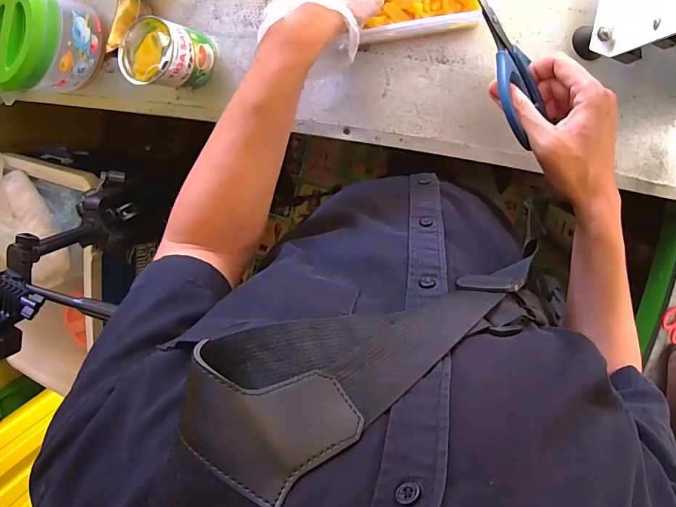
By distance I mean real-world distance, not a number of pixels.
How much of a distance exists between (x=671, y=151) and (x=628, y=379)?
27.7cm

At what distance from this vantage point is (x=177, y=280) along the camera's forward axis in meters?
0.336

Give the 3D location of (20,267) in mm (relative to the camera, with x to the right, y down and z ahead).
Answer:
(-317, 26, 370)

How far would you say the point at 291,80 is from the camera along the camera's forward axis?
328 millimetres

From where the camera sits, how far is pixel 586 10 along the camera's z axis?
39.5 centimetres

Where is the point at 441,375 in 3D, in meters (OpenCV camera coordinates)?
(0.054, 0.066, 0.230)

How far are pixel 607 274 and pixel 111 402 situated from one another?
0.379 meters

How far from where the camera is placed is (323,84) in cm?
48.1

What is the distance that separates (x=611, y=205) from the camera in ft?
1.049

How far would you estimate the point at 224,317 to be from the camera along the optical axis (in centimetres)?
27.5

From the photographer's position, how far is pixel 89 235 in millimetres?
491

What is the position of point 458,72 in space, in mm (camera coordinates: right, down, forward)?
(131, -194, 448)

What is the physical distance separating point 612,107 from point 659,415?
262 millimetres

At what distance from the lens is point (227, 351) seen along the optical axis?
0.770ft

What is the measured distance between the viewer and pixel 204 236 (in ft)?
1.185

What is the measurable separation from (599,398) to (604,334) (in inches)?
5.92
